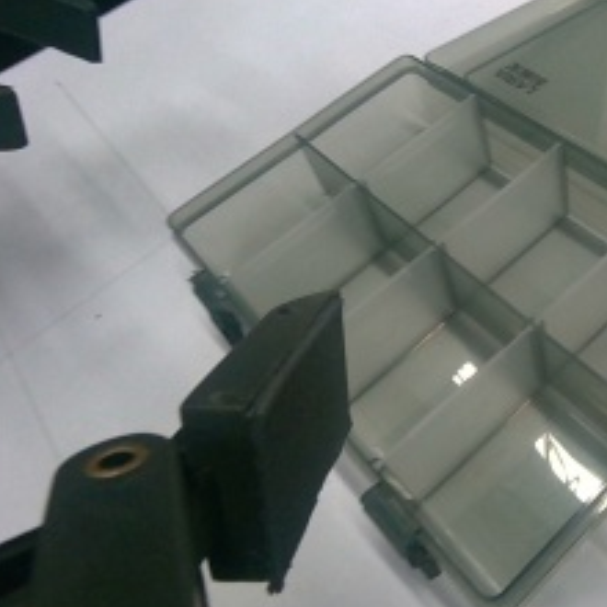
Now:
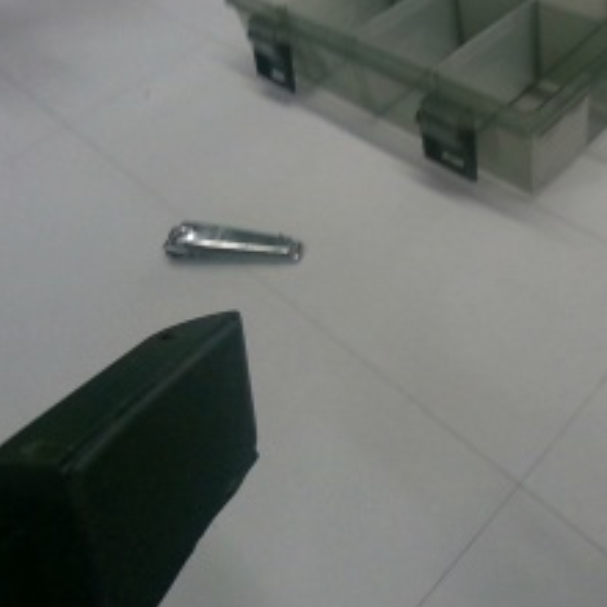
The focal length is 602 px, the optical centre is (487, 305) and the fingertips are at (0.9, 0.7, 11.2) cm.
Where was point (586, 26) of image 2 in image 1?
[604, 386]
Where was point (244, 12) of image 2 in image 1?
[191, 258]
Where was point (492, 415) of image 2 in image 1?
out of view
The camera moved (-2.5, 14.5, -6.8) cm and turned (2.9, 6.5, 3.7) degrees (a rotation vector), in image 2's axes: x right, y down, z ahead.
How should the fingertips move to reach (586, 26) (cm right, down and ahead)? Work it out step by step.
Same point in image 1: (604, 386)
Lens distortion: small
Without the rotation = (604, 386) rotated by (-2.9, -6.5, -3.7) degrees = (541, 410)
Disparity in y = 410 − 26 = 384 px
Pixels from centre = 410 − 305 = 105 px
Depth = (focal length × move down − pixels from centre × move ahead) / disparity = (602 × 14.5 − 105 × (-6.8)) / 384 = (8729 − (-714)) / 384 = 9443 / 384 = 24.6 cm
Right of the camera = (x − centre x) × depth / focal length = (586 − 487) × 24.6 / 602 = 4.0 cm
Down from the camera = (y − centre y) × depth / focal length = (26 − 305) × 24.6 / 602 = -11.4 cm
From the fingertips = (right, down, depth) − fingertips = (4.0, -11.4, 24.6) − (0.9, 0.7, 11.2) = (3.1, -12.1, 13.4) cm
Would the fingertips close on that exact spot? no
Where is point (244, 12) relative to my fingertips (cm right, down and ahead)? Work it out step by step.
Same point in image 1: (191, 258)
Lens distortion: small
Without the rotation = (191, 258) rotated by (-2.9, -6.5, -3.7) degrees = (100, 309)
Disparity in y = 309 − 12 = 297 px
Pixels from centre = 309 − 305 = 4 px
Depth = (focal length × move down − pixels from centre × move ahead) / disparity = (602 × 14.5 − 4 × (-6.8)) / 297 = (8729 − (-27.2)) / 297 = 8756.2 / 297 = 29.5 cm
Right of the camera ≈ -12.0 cm
Down from the camera ≈ -14.5 cm
From the fingertips = (right, down, depth) − fingertips = (-12.0, -14.5, 29.5) − (0.9, 0.7, 11.2) = (-12.9, -15.2, 18.3) cm
Would the fingertips close on that exact spot? no
